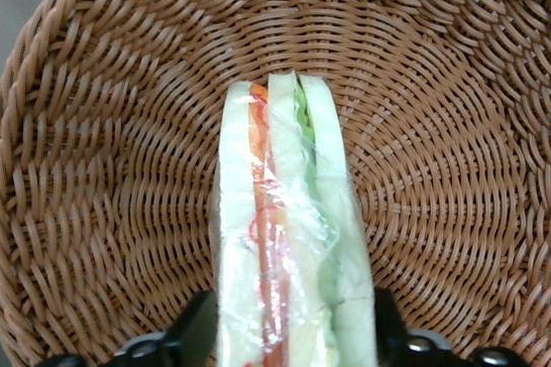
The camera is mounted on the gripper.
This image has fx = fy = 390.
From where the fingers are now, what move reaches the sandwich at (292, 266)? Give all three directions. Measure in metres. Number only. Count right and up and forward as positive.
0.00, 0.02, -0.03
